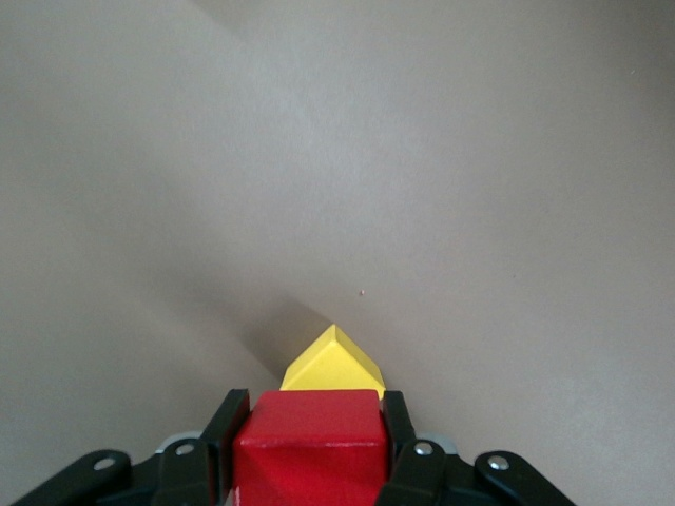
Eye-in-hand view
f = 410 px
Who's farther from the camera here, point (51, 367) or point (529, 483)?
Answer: point (51, 367)
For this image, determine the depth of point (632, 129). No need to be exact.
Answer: 30 cm
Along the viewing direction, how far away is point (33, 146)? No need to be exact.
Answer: 29 cm
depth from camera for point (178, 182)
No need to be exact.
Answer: 30 cm
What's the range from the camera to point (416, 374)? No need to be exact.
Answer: 31 cm
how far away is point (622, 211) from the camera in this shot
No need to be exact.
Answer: 30 cm
